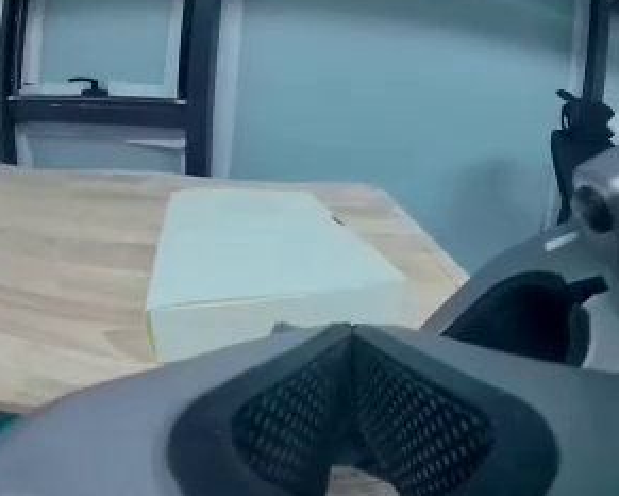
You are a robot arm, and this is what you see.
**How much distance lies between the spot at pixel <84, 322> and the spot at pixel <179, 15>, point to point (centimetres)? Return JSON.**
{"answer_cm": 116.3}

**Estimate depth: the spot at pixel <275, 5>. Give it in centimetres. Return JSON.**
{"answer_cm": 96.1}

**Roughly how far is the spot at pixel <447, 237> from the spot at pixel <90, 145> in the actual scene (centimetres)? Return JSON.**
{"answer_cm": 158.9}

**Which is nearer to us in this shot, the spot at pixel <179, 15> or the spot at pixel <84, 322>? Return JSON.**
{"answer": "spot at pixel <84, 322>"}

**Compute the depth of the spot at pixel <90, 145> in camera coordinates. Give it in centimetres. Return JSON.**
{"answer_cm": 116.9}

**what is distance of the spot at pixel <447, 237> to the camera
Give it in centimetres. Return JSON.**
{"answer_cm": 138.4}

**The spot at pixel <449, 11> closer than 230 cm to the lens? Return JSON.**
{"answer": true}

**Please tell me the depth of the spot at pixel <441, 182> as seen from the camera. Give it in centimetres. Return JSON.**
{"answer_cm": 126.8}

